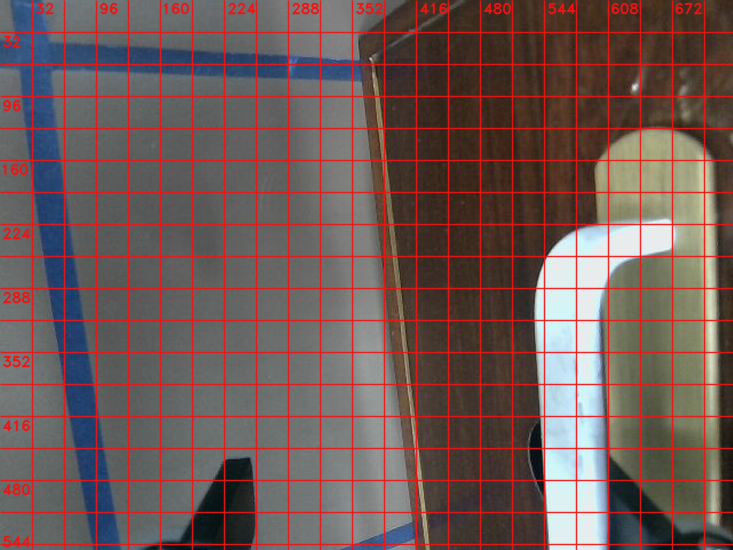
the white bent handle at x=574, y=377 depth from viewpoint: 5 in.
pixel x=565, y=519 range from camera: 5 in.
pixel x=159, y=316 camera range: 9 in.
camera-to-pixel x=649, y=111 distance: 5 in.
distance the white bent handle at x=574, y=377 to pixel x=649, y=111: 3 in.
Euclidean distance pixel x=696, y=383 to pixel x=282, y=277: 7 in.
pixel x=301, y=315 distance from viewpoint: 10 in.
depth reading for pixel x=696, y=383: 5 in.
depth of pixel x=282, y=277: 10 in.
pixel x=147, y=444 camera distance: 9 in.
